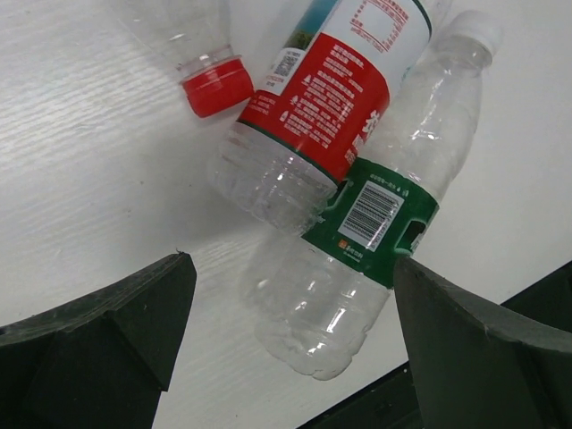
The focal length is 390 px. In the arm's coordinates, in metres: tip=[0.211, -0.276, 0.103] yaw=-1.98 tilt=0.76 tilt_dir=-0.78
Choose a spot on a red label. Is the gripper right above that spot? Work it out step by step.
Red label: pixel (322, 116)
Where the gripper would land: (248, 216)
Error right in the picture ~ 0.024 m
Error up in the picture ~ 0.056 m
Picture right, in the arm's axes = (cos(yaw), sin(yaw)) = (cos(-1.98), sin(-1.98)) = (-0.398, -0.917)
Picture up, in the arm's axes = (-sin(yaw), cos(yaw)) = (0.917, -0.398)
Move = error right * picture right + error up * picture up = 0.024 * (-0.398, -0.917) + 0.056 * (0.917, -0.398) = (0.042, -0.044) m
Target = tip + move = (0.211, -0.276) + (0.042, -0.044) = (0.253, -0.320) m
Length of the move = sqrt(0.042**2 + (-0.044)**2) = 0.061 m
Lined up (within 0.02 m)? 0.061 >= 0.02, so no
